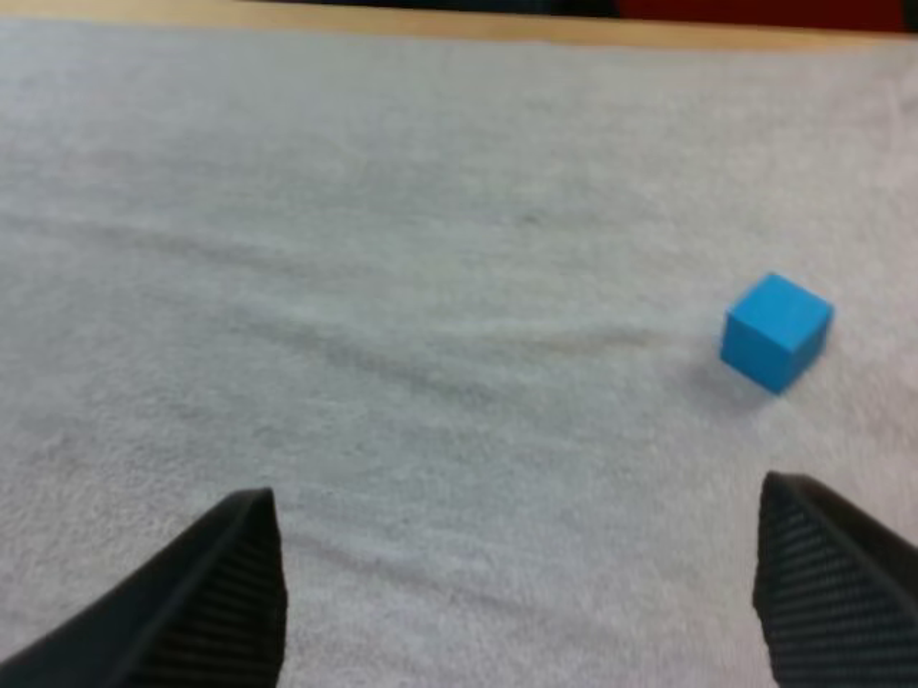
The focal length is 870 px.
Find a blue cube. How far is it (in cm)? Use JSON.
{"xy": [775, 334], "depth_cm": 44.1}
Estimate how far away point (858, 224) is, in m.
0.53
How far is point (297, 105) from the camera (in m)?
0.67
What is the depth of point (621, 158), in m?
0.59
